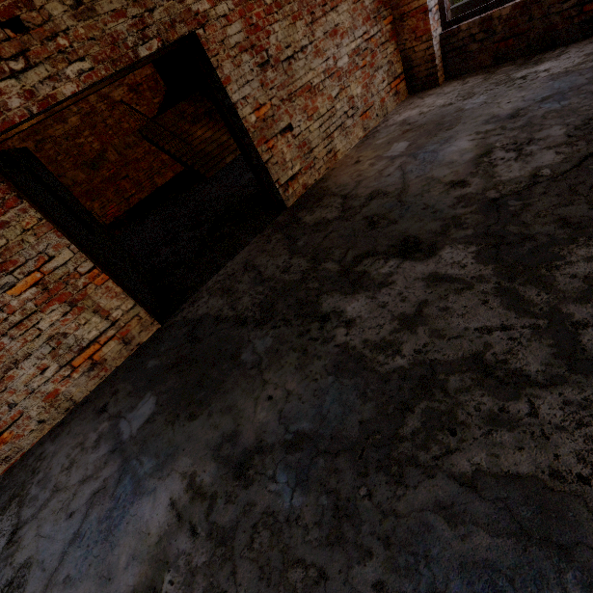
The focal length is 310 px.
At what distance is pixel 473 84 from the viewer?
477 centimetres

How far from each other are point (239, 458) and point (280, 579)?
2.22 ft

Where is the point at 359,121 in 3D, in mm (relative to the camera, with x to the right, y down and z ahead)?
(1049, -2926, 5173)

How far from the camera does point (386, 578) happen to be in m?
1.27

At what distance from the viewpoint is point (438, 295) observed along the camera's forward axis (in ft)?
7.19

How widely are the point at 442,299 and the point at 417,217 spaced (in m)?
1.14

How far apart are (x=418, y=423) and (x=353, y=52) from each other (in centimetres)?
545

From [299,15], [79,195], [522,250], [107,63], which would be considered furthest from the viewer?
[79,195]

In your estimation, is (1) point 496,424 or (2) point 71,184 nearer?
(1) point 496,424

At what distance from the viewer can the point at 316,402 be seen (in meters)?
2.01

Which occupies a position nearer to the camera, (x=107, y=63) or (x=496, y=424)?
(x=496, y=424)

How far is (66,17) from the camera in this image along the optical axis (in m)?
2.66

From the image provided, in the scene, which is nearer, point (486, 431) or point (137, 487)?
point (486, 431)

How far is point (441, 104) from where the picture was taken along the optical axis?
4.78 metres

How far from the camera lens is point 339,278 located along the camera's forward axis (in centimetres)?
284

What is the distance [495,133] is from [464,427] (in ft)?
11.2

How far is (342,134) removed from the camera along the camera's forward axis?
16.4 feet

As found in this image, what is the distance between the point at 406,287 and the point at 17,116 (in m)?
3.48

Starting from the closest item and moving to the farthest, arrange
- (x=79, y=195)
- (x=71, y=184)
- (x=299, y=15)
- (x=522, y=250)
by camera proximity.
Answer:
(x=522, y=250), (x=299, y=15), (x=71, y=184), (x=79, y=195)

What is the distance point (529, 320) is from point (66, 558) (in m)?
3.28

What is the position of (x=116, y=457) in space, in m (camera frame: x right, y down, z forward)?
(-1.45, 1.30, 2.48)

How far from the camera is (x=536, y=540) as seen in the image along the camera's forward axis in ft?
3.80

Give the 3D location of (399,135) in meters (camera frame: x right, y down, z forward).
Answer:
(1.55, -2.41, 4.64)
